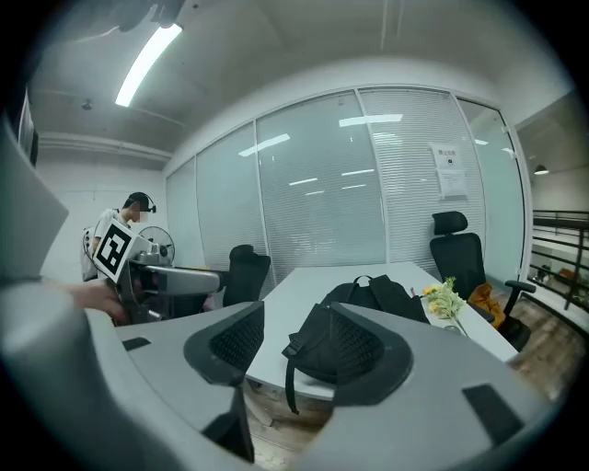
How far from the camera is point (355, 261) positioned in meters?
1.110

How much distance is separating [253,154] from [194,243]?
1525mm

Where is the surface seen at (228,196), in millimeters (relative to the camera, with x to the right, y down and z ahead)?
(-770, -439, 1486)

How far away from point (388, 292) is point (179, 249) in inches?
112.18

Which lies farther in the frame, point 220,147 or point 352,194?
point 220,147

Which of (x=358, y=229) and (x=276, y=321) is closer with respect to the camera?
(x=276, y=321)

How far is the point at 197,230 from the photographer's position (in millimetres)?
1753

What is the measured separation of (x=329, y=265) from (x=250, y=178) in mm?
1172

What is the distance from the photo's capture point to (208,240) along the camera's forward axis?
168.3 centimetres

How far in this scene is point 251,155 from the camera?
1335 millimetres

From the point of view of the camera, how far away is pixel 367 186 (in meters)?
1.017

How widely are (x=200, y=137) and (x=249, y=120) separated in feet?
3.189

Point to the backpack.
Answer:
[371,292]

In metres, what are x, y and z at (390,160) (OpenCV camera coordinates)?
(0.775, -0.603, 0.926)

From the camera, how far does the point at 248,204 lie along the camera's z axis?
140.1 centimetres

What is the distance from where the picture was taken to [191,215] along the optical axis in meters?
1.771

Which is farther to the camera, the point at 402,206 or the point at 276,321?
the point at 402,206

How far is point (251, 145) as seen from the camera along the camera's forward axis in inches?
52.19
